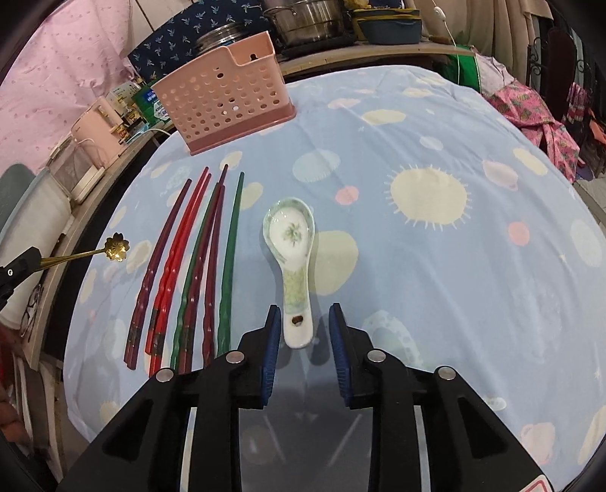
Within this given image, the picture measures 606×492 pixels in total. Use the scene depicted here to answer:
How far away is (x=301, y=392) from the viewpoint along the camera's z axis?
4.25 inches

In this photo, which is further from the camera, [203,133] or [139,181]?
[139,181]

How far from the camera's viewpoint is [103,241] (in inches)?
11.72

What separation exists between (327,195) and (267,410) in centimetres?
15.6

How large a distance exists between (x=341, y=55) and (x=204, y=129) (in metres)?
0.465

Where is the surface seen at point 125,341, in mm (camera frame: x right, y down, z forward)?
(-168, 82, 162)

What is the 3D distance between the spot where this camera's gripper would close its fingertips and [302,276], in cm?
2.6

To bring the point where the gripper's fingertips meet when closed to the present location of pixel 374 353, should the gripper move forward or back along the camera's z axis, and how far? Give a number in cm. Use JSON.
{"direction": "back", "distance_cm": 5.1}

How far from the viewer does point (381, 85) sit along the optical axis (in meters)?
0.301

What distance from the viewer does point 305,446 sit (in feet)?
0.294

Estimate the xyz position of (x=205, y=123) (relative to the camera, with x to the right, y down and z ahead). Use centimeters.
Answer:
(-14.6, -19.5, 28.7)

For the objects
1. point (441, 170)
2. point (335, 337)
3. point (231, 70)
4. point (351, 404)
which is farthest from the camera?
point (231, 70)

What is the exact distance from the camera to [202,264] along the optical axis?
0.180 meters

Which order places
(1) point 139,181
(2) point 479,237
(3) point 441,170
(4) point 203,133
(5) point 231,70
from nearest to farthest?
(2) point 479,237 < (3) point 441,170 < (5) point 231,70 < (4) point 203,133 < (1) point 139,181

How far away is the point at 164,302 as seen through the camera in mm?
169

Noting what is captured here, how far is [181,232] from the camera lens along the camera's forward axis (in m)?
0.215

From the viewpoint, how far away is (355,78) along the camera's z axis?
355 mm

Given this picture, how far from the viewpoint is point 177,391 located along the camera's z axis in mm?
61

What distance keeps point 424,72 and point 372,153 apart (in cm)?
36.1

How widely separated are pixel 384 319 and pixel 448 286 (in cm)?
4.2

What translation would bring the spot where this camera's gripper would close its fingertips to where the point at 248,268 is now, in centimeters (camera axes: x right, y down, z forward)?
(-4.1, -2.6, 3.5)

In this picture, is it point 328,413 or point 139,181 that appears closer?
point 328,413

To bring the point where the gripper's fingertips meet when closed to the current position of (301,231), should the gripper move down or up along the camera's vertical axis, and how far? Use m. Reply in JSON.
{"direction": "up", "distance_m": 0.052}

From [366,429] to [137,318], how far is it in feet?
0.669

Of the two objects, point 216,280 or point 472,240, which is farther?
point 216,280

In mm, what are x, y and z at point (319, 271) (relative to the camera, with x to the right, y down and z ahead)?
(9, 11, 145)

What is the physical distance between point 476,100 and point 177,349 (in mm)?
458
